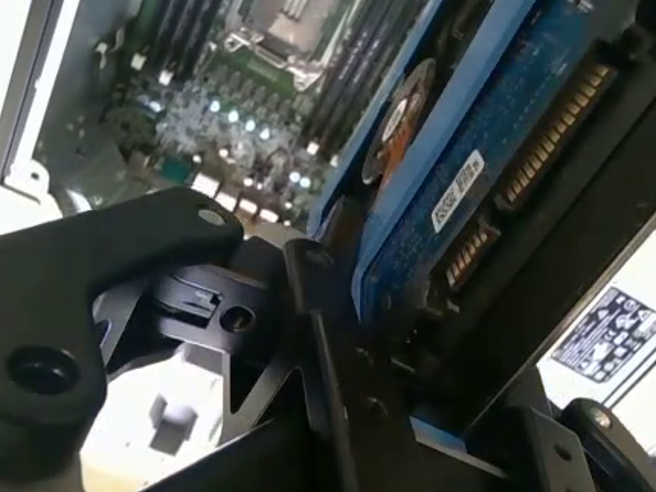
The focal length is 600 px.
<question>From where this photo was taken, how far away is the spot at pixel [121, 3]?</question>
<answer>~0.425m</answer>
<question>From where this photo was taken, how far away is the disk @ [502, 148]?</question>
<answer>~0.095m</answer>
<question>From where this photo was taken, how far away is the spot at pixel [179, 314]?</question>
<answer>~0.103m</answer>
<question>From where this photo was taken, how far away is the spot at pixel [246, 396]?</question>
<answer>~0.102m</answer>
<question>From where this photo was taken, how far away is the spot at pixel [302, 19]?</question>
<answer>~0.440m</answer>
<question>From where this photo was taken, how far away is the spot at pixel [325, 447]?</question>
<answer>~0.073m</answer>
